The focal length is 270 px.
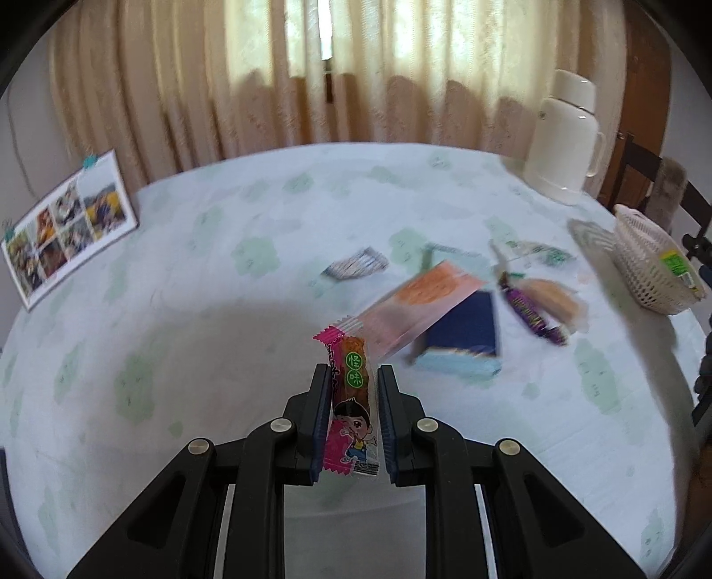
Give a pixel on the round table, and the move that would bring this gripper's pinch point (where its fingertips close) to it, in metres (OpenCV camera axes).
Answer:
[178,312], offset (-0.153, -0.026, 0.073)

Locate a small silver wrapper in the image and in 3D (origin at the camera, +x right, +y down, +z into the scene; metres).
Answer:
(356, 267), at (0.002, -0.028, 0.225)

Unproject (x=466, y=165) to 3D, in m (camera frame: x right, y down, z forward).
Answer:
(0.198, -0.243, 0.414)

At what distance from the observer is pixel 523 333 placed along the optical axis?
184 millimetres

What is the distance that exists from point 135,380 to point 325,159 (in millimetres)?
390

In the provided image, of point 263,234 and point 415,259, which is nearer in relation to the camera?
point 415,259

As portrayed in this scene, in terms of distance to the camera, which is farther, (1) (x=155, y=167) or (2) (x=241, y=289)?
(1) (x=155, y=167)

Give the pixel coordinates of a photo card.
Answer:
(67,227)

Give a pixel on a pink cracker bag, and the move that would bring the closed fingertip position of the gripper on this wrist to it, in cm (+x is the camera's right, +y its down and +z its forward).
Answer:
[418, 303], offset (4.3, -3.4, 4.7)

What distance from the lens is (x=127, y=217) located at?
30.0 centimetres

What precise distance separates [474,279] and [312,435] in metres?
0.16

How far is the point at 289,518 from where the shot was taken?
108 millimetres

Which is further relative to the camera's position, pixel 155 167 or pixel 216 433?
pixel 155 167

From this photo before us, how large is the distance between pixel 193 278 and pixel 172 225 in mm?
147

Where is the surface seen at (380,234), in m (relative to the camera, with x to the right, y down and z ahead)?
(0.026, -0.068, 0.268)

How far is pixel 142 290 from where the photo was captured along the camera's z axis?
0.22 meters

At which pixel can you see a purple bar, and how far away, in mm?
[532,314], 186 mm

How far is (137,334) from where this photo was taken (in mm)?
187

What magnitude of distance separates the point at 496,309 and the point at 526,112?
41.71 inches

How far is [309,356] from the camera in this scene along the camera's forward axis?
17.7cm

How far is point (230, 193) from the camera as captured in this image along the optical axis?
0.35 meters

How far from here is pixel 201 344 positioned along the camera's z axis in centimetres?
18.3

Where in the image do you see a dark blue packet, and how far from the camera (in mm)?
[463, 343], 163 mm
